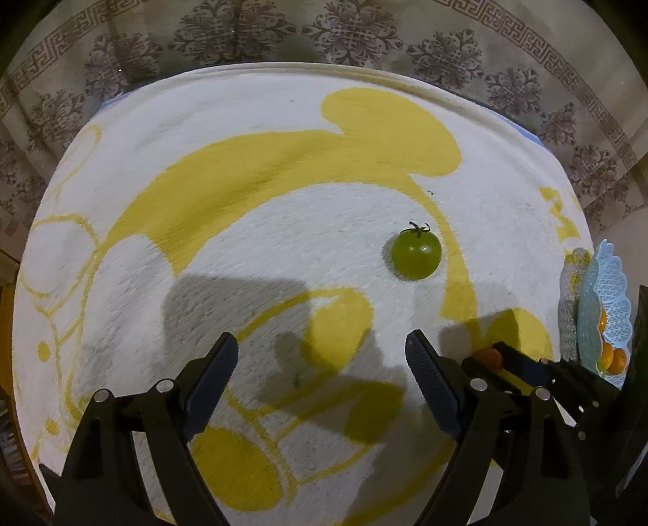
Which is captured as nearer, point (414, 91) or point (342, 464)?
point (342, 464)

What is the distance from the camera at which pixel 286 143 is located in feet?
0.614

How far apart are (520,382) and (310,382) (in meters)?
0.189

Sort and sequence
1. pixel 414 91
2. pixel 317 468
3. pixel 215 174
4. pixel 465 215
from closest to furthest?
pixel 317 468 → pixel 215 174 → pixel 465 215 → pixel 414 91

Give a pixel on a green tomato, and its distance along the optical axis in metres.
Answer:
(416,252), 0.150 metres

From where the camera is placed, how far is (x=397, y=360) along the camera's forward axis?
0.505ft

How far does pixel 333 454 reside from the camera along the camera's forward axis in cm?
12.9

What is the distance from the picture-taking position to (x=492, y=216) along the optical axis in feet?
0.653

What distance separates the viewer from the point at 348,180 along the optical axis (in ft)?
0.610

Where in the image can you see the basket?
(600, 291)

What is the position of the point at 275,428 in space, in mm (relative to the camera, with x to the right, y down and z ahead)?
(-29, 101, 130)

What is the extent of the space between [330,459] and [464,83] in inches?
20.34

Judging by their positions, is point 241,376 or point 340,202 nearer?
point 241,376

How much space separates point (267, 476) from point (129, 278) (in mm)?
165

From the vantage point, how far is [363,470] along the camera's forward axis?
126mm

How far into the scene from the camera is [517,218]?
0.668ft

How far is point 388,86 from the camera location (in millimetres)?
245

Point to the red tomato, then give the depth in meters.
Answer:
(489, 358), 0.140 meters

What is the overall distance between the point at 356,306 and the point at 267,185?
0.354 ft

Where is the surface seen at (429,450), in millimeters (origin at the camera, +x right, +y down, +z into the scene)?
(80, 136, 134)
